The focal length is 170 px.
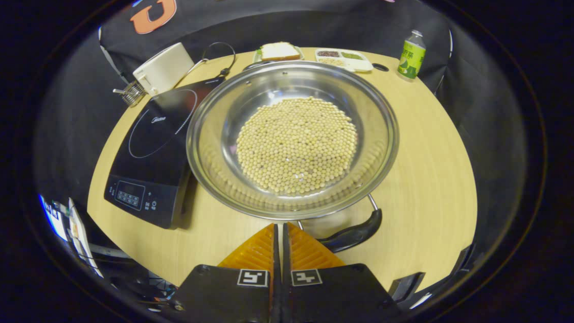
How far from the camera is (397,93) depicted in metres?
0.31

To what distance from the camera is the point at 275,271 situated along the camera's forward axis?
0.07 metres

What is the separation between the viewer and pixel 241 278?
58 mm

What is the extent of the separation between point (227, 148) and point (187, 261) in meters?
0.22

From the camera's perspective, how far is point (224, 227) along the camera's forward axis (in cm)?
20.7

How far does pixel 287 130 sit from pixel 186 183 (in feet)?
0.57

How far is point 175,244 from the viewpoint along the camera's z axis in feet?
0.63

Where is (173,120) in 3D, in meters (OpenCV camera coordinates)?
(-0.217, -0.091, 0.254)

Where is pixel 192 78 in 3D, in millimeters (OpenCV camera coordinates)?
(-332, -337, 447)

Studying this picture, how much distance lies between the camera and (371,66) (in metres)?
0.35

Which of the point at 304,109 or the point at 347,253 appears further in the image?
the point at 304,109

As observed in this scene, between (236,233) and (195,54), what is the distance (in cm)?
73.2

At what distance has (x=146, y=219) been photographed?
0.524 ft

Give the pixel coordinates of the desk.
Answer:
(430,168)

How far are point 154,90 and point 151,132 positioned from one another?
0.30m

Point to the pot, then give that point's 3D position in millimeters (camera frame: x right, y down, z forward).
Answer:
[292,138], at (8, -38, 238)

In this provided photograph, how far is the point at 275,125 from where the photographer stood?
0.817ft

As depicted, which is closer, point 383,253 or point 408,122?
point 383,253

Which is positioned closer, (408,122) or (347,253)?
(347,253)
